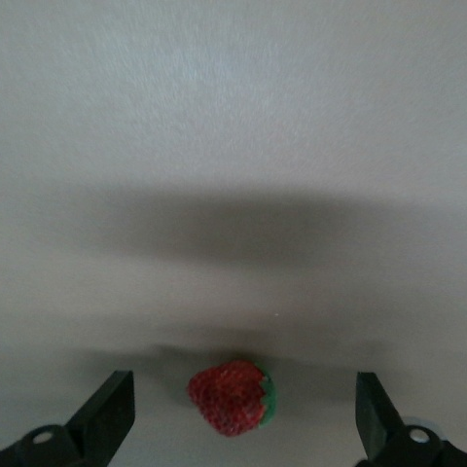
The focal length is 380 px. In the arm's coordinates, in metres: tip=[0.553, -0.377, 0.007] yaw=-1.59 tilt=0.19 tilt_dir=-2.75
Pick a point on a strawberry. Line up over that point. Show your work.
Strawberry: pixel (233, 393)
Spot straight below the gripper: (246, 380)
Gap right in the image ≈ -0.005 m
Gap up in the image ≈ 0.002 m
Image right, in the arm's axes = (cos(yaw), sin(yaw)) = (cos(-1.59), sin(-1.59)) = (-0.019, -1.000)
Image up, in the arm's axes = (-sin(yaw), cos(yaw)) = (1.000, -0.019)
Move = gap right × image right + gap up × image up = -0.005 × (-0.019, -1.000) + 0.002 × (1.000, -0.019) = (0.002, 0.005) m
New position = tip + move = (0.553, -0.377) + (0.002, 0.005) = (0.555, -0.372) m
Distance to move = √(0.002² + 0.005²) = 0.005 m
Lined up already (within 0.02 m)? 0.005 < 0.02, so yes
